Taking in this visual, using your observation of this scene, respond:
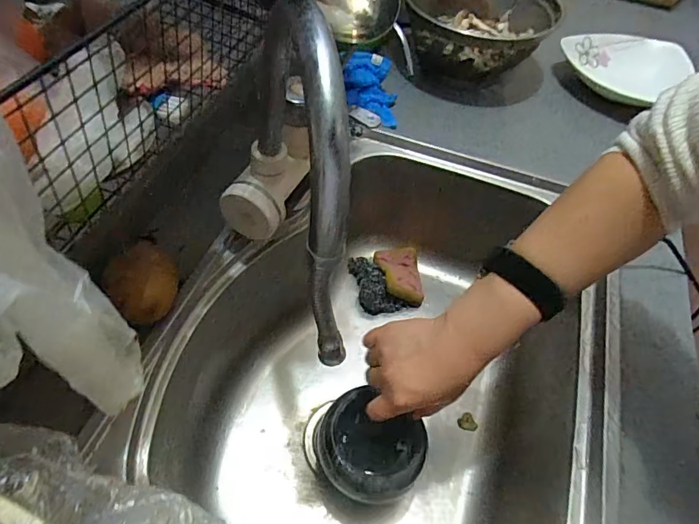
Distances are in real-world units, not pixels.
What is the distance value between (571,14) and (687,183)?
0.771m

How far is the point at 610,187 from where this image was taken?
34.4 centimetres

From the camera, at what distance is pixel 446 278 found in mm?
733

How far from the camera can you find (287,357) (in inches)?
24.65

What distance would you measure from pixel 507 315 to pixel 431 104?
435mm

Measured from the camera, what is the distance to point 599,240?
34.8 centimetres

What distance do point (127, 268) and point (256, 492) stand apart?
0.425 metres

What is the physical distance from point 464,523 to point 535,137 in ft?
1.707

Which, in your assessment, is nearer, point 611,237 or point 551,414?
point 611,237

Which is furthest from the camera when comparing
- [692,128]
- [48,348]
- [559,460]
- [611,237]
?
[559,460]

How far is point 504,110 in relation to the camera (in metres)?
0.710

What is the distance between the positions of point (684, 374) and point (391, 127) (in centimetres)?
44.2

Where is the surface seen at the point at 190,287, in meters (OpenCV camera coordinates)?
(-0.162, 0.026, 0.450)

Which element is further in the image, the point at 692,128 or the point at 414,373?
the point at 414,373

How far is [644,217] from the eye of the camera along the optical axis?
0.341 meters

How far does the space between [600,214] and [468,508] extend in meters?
0.381

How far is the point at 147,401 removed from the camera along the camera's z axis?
391 millimetres

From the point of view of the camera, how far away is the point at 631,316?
501mm

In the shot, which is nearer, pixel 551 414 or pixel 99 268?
pixel 99 268

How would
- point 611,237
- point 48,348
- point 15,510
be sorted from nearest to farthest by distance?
point 15,510
point 48,348
point 611,237

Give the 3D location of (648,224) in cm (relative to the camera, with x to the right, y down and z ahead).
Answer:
(21.2, -2.6, 34.4)

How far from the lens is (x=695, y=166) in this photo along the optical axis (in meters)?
0.300

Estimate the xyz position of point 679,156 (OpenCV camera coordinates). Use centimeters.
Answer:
(20.9, -6.7, 31.1)
